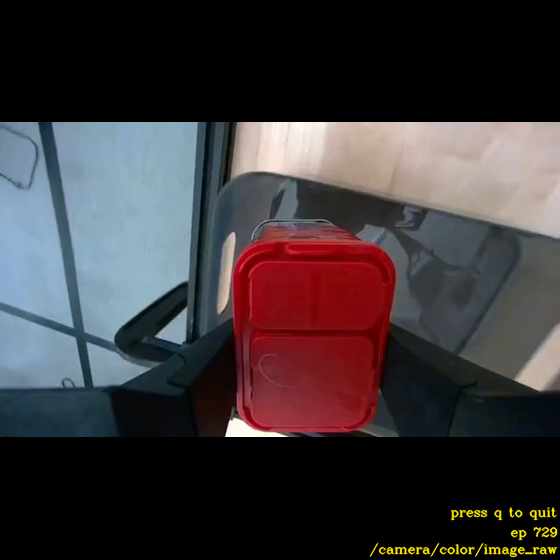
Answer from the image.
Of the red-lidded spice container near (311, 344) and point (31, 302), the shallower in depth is the red-lidded spice container near (311, 344).
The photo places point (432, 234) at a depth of 19 cm.
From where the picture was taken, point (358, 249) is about 8 cm away.
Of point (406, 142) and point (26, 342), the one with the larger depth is point (26, 342).
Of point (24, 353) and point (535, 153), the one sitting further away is point (24, 353).
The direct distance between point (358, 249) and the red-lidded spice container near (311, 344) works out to 3 cm.
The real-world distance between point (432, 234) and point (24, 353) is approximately 243 cm.
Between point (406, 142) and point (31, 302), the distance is 206 cm.
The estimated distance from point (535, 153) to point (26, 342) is 239 cm.
